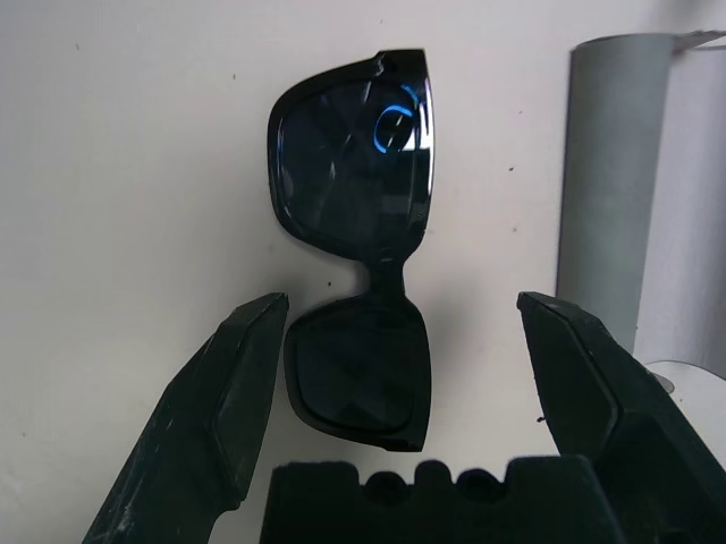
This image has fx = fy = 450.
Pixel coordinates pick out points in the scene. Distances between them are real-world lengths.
The Euclidean distance from the spot at (369, 93) to the spot at (307, 232) measures 5.0 cm.
From the viewpoint of this photo, the spot at (307, 232) is 15.6 cm away.
The estimated distance from the spot at (172, 158) to the spot at (644, 105) is 16.7 cm.
The spot at (473, 155) lies at roughly 17.6 cm from the camera.
